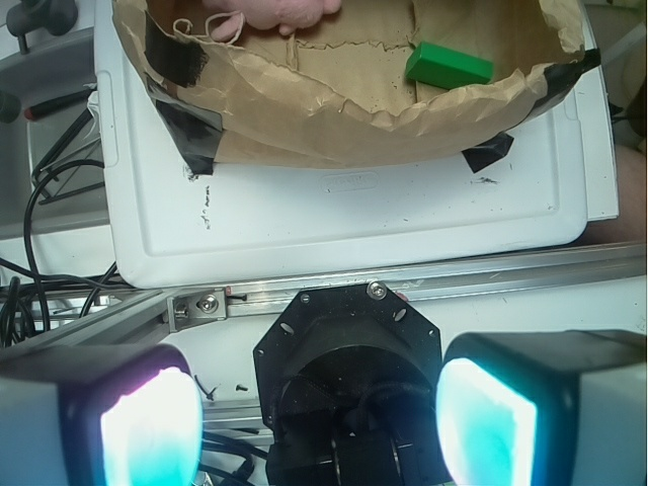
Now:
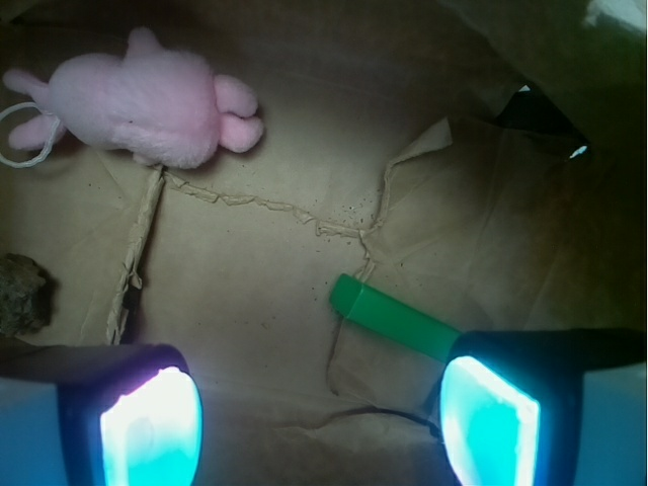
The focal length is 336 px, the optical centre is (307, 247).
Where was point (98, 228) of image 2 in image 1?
[266, 80]
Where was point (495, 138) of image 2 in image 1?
out of view
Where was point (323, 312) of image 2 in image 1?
[402, 93]
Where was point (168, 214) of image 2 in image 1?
[302, 61]
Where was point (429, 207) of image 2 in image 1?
[441, 16]
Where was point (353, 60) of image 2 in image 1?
out of view
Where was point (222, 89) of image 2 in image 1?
out of view
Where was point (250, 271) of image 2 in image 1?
[354, 80]
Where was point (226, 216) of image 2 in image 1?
[333, 54]
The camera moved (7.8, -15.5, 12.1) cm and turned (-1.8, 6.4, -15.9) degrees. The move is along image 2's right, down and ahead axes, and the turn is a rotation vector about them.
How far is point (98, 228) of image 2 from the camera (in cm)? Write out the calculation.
Same point in image 1: (266, 80)
Lens distortion: too large to triangulate
Depth by eye ≈ 16.0 cm
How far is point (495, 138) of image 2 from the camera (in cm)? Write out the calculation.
Same point in image 1: out of view, so can't triangulate
Depth by eye ≈ 16.0 cm
